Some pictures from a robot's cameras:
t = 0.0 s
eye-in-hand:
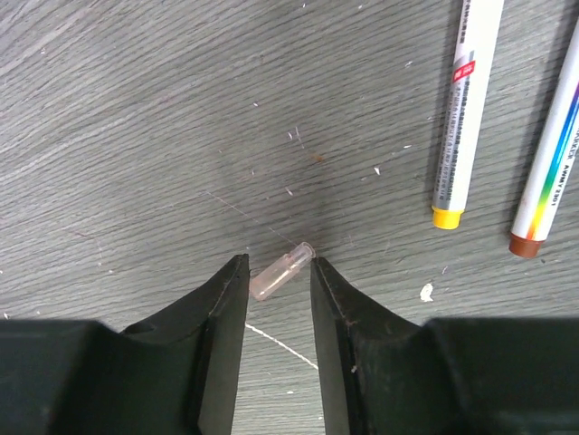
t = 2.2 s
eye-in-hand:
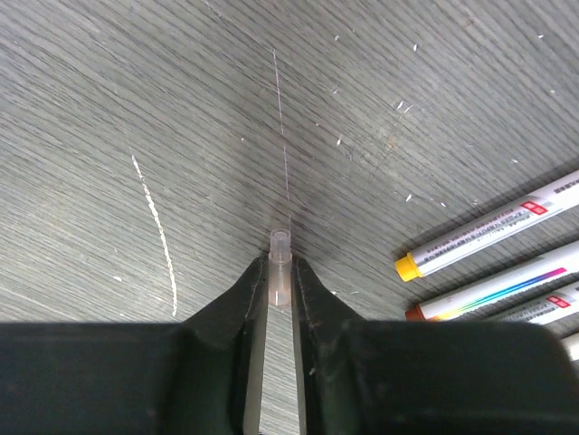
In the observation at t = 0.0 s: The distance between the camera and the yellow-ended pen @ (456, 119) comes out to 11.3 centimeters.
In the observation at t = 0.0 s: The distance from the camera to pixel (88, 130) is 14.9 centimeters.
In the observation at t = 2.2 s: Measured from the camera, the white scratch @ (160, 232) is 14.4 centimeters away.
